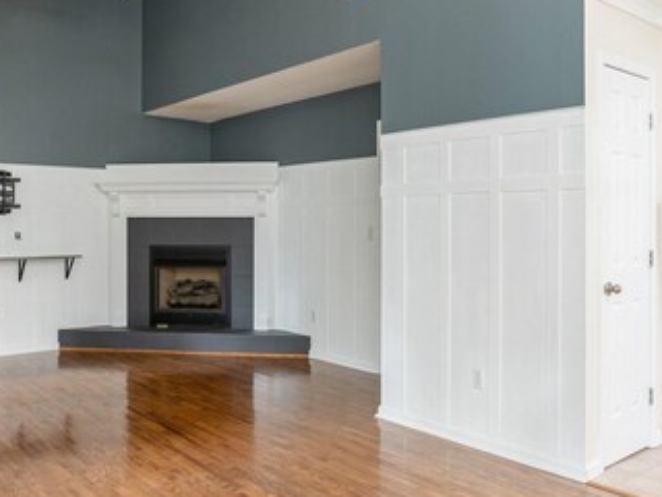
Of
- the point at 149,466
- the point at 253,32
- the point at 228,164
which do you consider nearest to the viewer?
the point at 149,466

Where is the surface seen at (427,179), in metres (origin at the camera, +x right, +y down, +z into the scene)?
(0.61, -0.46, 4.31)

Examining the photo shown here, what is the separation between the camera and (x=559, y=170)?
3658mm

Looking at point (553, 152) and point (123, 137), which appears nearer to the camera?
point (553, 152)

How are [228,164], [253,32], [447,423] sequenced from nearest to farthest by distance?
[447,423], [253,32], [228,164]

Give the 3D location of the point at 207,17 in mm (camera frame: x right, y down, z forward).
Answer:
(-1212, -2257, 6236)

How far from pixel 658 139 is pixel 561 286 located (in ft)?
4.08

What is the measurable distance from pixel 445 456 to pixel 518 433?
1.40ft

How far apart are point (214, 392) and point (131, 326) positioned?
239 centimetres

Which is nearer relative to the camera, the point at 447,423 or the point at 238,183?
the point at 447,423

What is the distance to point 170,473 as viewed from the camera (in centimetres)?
352

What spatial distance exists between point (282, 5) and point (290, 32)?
10.7 inches

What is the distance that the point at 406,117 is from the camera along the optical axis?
4.41 metres

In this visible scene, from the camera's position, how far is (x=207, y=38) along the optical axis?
6.26 metres

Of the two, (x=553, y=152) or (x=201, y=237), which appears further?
(x=201, y=237)

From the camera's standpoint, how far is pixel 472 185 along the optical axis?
4.06 metres

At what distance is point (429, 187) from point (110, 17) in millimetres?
4748

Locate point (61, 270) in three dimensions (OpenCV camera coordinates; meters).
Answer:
(-2.92, 0.23, 6.86)

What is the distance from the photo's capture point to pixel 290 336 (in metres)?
6.76

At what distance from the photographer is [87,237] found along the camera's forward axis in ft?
23.0

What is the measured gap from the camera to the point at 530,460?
12.5 ft

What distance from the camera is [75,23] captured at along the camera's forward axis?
6862 millimetres

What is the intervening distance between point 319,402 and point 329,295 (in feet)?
5.52
